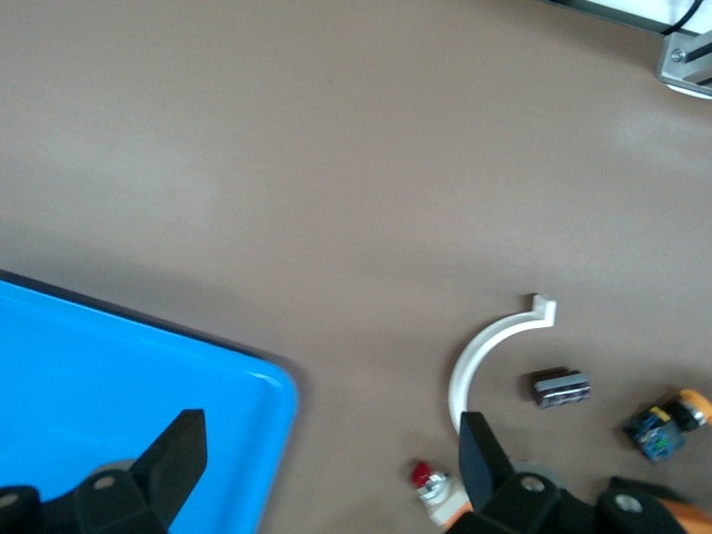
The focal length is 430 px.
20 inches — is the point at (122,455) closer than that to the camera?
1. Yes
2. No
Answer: 1
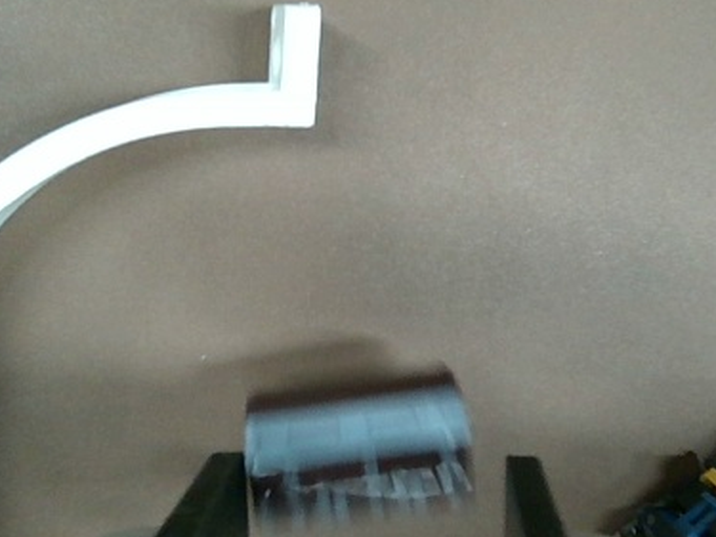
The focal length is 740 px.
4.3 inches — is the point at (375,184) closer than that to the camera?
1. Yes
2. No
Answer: 2
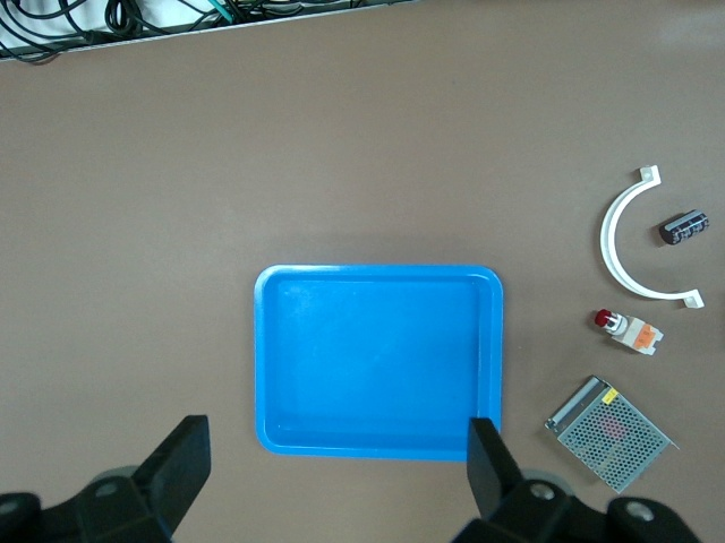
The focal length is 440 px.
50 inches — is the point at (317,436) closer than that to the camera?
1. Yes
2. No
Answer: 1
